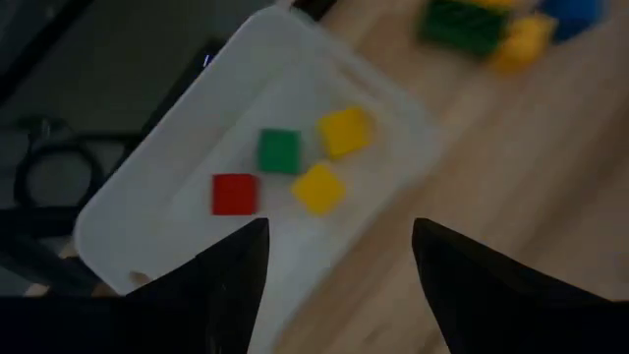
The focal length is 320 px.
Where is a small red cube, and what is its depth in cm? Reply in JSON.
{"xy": [234, 186], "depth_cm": 23.5}
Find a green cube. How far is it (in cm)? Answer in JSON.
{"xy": [278, 144], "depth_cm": 23.0}
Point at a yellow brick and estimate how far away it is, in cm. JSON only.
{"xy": [317, 188], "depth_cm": 23.1}
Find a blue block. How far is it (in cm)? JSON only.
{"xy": [577, 19], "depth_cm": 23.9}
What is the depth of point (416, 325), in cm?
25.5
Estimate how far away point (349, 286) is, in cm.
25.8
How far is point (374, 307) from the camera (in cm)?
25.7
